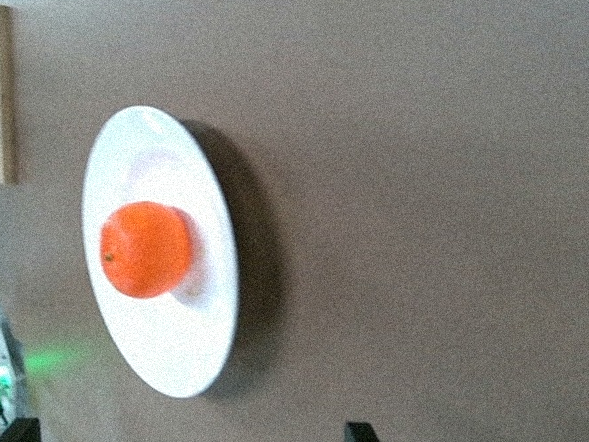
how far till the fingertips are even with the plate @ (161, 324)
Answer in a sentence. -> The gripper's remaining advance to be level with the plate @ (161, 324) is 10.9 in.
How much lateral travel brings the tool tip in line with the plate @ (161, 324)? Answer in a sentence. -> For the fingers to line up with the plate @ (161, 324), the hand should shift 1.8 in left.
